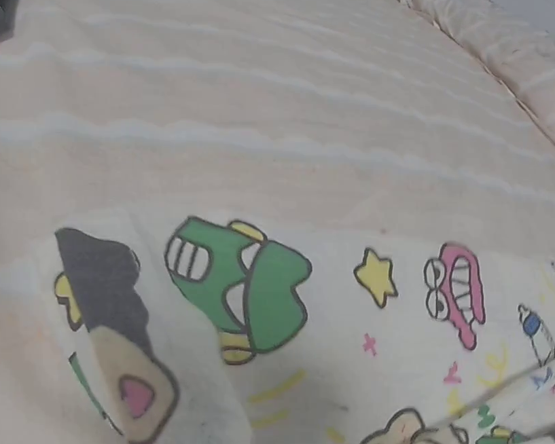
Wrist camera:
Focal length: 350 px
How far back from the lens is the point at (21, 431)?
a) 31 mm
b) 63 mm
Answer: b)
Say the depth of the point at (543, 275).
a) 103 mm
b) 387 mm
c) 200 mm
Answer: c)
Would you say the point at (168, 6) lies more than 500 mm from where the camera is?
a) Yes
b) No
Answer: b)
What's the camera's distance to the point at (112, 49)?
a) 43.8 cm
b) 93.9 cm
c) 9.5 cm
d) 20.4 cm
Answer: d)
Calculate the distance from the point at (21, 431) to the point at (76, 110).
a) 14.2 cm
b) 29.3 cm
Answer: a)
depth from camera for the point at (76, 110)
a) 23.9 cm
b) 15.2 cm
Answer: b)
